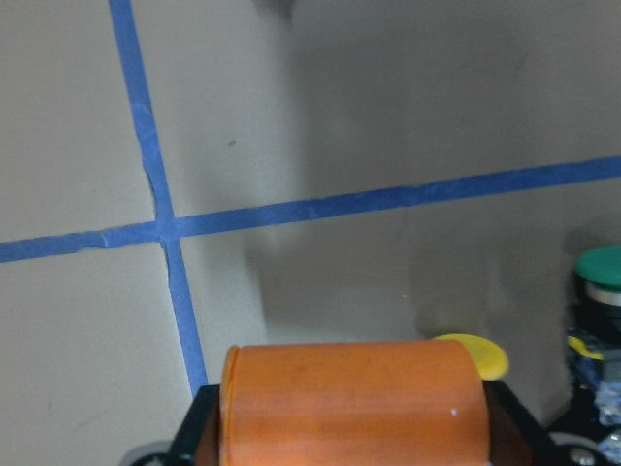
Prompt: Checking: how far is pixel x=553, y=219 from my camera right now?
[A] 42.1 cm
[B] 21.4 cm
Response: B

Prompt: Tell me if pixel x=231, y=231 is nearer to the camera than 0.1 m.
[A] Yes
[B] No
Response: B

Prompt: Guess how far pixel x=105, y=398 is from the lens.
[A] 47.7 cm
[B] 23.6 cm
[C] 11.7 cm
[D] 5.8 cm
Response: B

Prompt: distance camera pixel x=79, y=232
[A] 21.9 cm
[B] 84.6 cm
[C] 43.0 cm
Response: A

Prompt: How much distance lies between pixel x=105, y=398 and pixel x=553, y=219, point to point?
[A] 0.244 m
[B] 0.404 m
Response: A

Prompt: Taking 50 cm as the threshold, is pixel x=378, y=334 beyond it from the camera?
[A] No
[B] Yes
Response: A

